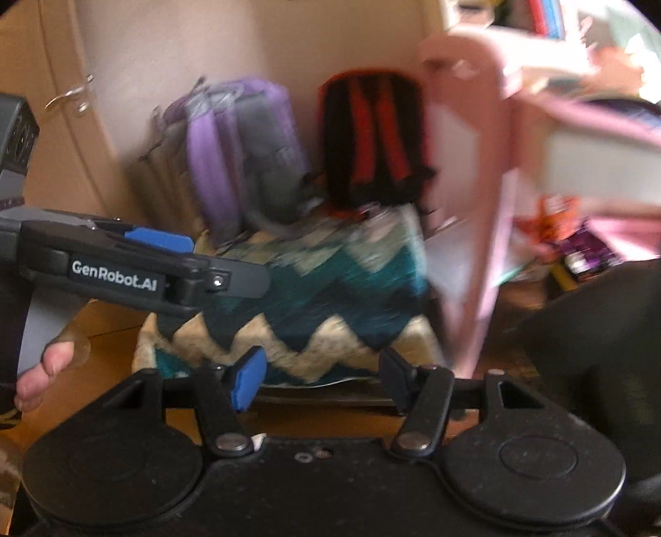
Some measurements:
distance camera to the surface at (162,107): 29 inches
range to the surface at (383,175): 27 inches
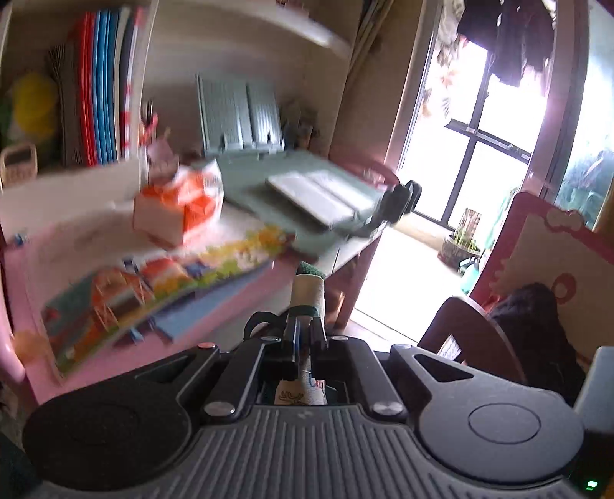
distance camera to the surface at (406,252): 96 inches
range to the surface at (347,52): 34 inches
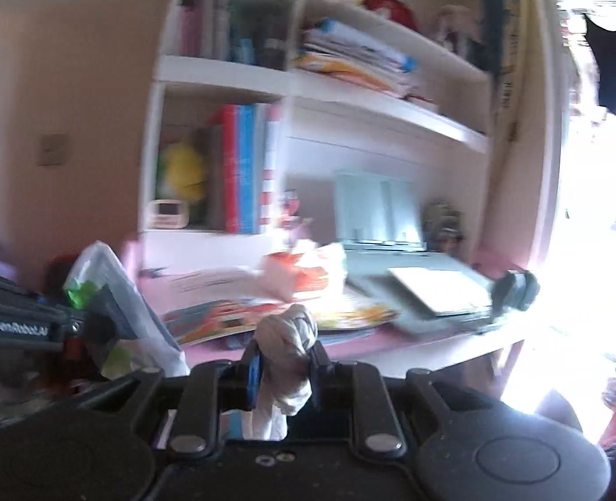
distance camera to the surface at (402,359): 21 inches
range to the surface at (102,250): 7 inches
